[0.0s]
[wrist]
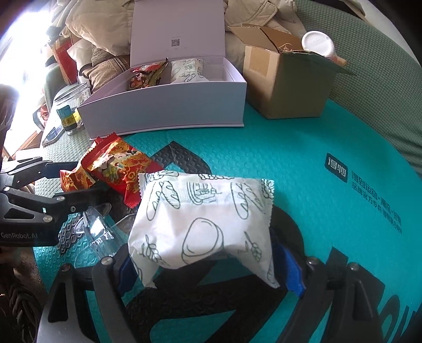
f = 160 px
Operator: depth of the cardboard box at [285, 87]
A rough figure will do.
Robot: Roughly 17 centimetres.
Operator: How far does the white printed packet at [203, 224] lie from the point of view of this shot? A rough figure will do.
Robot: Estimated at 8 centimetres.
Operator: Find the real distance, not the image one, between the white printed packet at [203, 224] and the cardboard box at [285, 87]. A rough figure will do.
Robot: My estimate is 21 centimetres.
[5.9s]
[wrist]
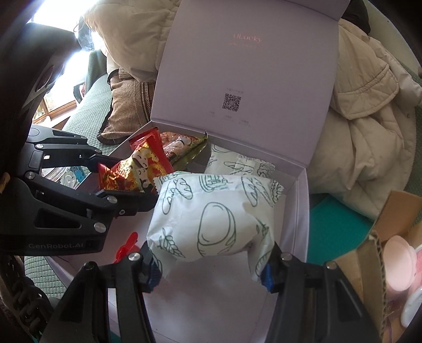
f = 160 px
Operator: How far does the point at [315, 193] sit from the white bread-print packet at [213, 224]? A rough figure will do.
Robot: roughly 21 centimetres
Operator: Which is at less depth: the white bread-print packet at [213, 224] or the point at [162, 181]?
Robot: That would be the white bread-print packet at [213, 224].
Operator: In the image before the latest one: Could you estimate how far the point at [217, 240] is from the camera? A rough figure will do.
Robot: Depth: 7 centimetres.
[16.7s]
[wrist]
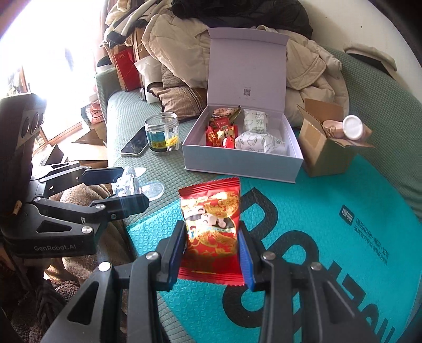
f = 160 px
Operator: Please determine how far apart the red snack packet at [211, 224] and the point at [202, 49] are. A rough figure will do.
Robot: ~50 centimetres
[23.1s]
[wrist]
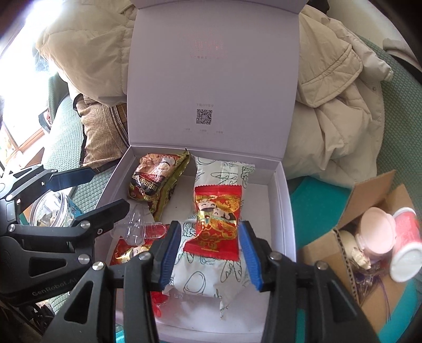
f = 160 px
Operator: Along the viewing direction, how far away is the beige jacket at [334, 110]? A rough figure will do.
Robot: Roughly 18 centimetres.
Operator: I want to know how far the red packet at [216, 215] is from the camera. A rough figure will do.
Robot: Somewhere near 16 centimetres.
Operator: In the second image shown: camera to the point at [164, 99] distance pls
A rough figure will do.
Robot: Its depth is about 19 centimetres.
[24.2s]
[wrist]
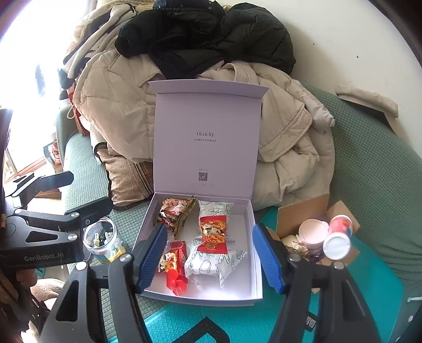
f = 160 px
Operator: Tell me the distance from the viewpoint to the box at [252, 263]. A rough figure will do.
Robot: The camera is 27 centimetres from the box at [252, 263].
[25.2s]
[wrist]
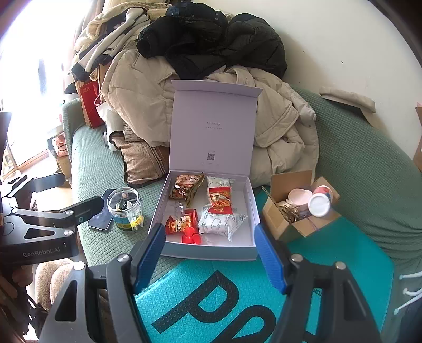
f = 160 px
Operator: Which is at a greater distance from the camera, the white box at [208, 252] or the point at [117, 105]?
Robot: The point at [117, 105] is further away.
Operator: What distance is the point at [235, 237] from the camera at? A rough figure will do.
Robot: The point at [235, 237] sits about 35 centimetres away.
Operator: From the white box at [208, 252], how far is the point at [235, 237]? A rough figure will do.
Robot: I'd say 9 centimetres.
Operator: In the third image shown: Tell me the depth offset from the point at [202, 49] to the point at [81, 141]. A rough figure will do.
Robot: Approximately 32 centimetres.
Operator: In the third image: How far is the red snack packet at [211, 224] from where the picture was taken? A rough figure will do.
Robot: About 11 centimetres from the camera.
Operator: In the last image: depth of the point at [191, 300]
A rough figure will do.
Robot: 24 centimetres, roughly.
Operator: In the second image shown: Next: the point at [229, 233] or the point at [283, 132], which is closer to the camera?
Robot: the point at [229, 233]
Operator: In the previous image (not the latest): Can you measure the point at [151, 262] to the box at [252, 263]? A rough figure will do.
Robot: They're about 24 centimetres apart.
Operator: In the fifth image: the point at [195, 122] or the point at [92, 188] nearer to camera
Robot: It's the point at [195, 122].
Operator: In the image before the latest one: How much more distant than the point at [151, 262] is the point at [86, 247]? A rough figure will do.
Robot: Looks like 19 centimetres.
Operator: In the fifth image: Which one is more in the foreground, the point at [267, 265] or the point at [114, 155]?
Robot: That's the point at [267, 265].
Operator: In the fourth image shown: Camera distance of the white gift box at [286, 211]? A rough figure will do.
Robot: That's 17 centimetres.
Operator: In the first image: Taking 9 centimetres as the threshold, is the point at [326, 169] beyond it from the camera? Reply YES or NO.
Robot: YES
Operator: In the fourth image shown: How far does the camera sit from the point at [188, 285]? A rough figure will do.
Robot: Approximately 12 centimetres.
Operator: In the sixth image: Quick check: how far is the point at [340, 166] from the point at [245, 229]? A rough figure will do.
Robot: Looks like 40 centimetres.
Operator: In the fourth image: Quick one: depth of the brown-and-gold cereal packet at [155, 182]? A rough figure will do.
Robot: 19 centimetres.
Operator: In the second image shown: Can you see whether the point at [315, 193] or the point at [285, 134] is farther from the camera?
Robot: Probably the point at [315, 193].
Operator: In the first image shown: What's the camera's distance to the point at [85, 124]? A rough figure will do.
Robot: I'd say 17 centimetres.
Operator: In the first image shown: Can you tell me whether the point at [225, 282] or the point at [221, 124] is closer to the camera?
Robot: The point at [225, 282] is in front.
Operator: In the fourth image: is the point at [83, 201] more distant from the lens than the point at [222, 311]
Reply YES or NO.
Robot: YES
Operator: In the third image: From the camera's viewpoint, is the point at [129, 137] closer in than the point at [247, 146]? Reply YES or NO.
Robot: NO
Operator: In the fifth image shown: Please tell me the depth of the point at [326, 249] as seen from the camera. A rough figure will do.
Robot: I'd estimate 19 centimetres.
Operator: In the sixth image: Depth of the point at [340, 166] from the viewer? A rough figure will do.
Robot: About 41 centimetres from the camera.
